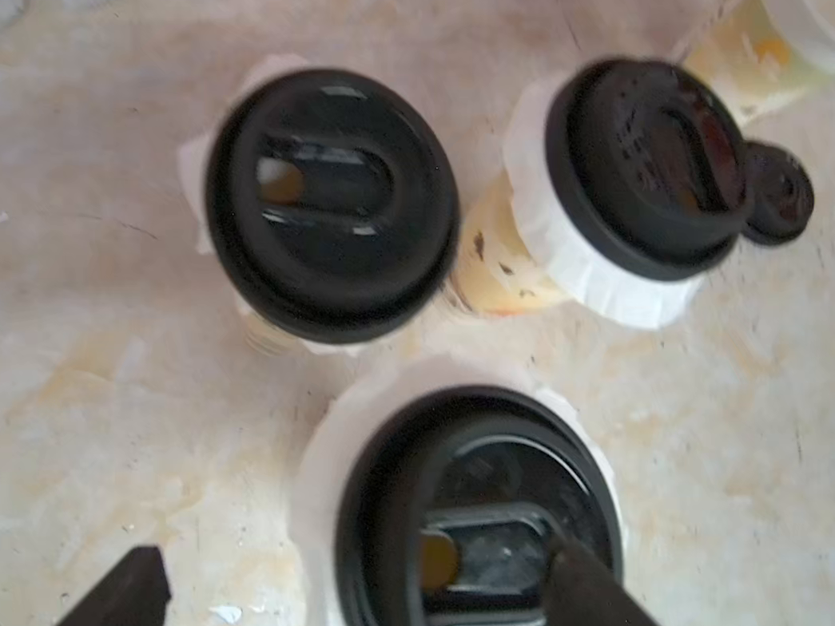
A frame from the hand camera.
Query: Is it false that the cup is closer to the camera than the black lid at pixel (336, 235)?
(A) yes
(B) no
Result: (A)
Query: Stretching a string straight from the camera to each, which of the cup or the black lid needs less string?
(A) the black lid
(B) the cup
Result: (A)
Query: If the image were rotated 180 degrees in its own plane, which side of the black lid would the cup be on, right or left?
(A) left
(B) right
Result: (A)
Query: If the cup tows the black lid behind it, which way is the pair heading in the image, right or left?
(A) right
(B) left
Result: (A)
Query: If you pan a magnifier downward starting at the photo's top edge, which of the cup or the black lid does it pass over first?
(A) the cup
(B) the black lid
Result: (A)
